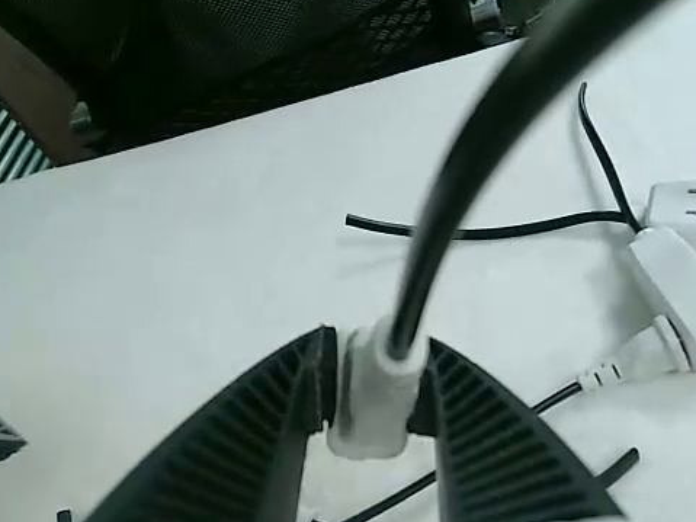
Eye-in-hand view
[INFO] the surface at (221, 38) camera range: 70.4 cm
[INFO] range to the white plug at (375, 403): 12.3 cm
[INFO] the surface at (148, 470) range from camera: 9.0 cm
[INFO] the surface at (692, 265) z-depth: 23.0 cm
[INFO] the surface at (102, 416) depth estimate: 31.1 cm
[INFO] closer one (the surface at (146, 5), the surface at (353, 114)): The surface at (353, 114)
